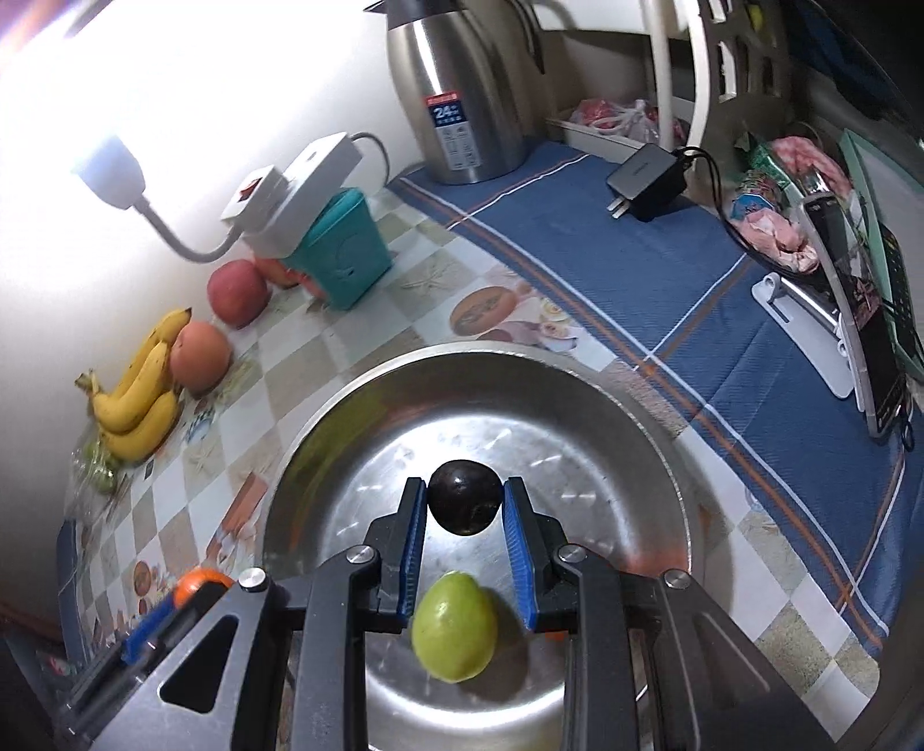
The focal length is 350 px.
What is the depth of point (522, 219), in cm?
29.3
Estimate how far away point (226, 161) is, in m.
0.281
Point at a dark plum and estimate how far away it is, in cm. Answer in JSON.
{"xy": [465, 504], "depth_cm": 11.5}
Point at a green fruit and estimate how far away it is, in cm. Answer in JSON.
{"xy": [454, 626], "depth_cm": 12.8}
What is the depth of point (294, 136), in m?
0.306
